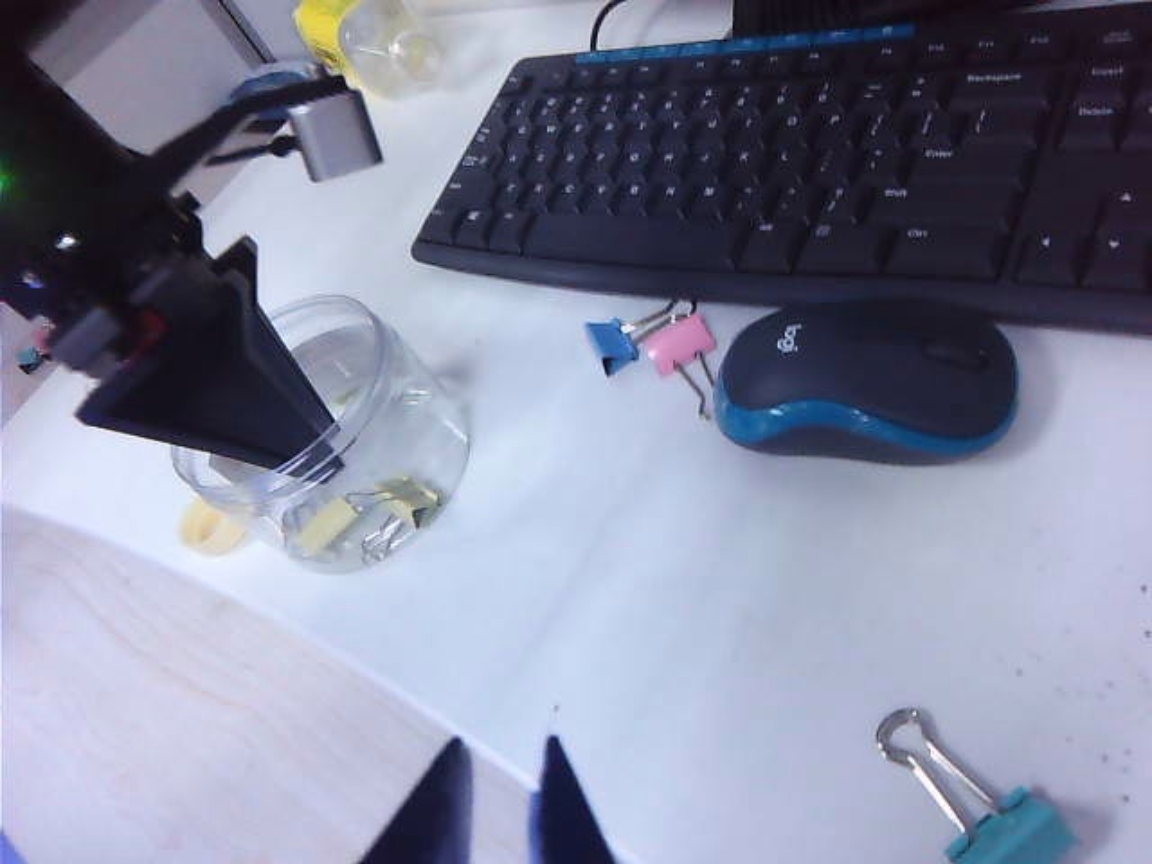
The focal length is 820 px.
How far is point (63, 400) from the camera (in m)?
0.535
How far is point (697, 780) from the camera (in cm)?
24.2
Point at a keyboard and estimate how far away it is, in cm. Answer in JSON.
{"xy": [958, 162], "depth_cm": 30.5}
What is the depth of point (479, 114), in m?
0.538
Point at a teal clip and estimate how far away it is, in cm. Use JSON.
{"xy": [1021, 832], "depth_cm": 19.2}
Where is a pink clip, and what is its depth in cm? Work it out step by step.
Position in the image: (686, 341)
Opposite edges: (652, 359), (707, 328)
Apparent size = √((707 − 652)² + (359 − 328)²) = 63 px
True size ≈ 2.6 cm
Distance = focal length × true size / apparent size = 820 × 2.6 / 63 = 33.8 cm
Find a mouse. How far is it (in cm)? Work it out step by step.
Position in the image: (906, 382)
Opposite edges: (865, 301), (865, 458)
Apparent size = 458 − 301 = 157 px
True size ≈ 5.3 cm
Distance = focal length × true size / apparent size = 820 × 5.3 / 157 = 27.7 cm
